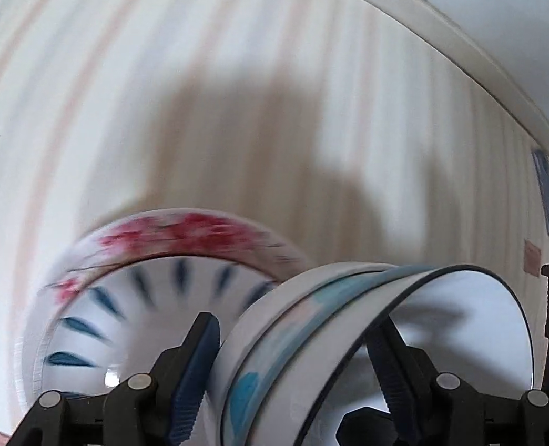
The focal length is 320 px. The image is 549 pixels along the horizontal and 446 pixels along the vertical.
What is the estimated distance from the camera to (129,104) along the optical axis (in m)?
0.19

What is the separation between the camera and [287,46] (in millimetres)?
241

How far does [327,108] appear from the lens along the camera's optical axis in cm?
24.8

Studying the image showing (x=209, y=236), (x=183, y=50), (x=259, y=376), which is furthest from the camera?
(x=183, y=50)

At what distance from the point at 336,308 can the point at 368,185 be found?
0.20 m

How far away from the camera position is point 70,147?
0.17 m

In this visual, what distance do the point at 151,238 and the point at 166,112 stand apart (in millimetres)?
96

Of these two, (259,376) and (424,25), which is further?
(424,25)

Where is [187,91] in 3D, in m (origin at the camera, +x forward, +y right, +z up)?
(0.204, -0.060, 0.091)

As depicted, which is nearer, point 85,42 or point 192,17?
point 85,42

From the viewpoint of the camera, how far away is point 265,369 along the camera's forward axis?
7.1cm

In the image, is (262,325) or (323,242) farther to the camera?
(323,242)

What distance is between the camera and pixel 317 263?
0.23 metres

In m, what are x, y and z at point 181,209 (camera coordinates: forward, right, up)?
(0.151, -0.045, 0.007)

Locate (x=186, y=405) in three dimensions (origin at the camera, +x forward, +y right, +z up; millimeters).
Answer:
(72, -24, -47)

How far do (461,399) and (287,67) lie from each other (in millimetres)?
248

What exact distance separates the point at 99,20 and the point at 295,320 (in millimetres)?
248

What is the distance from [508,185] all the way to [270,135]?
1.163 ft

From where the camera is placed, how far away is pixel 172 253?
153mm

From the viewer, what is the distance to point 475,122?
34.0cm

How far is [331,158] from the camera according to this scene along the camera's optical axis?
24.3 cm

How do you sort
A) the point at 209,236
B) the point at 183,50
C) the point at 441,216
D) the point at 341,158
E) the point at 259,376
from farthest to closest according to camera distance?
the point at 441,216 > the point at 341,158 > the point at 183,50 > the point at 209,236 > the point at 259,376

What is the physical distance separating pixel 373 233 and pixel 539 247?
0.38 meters
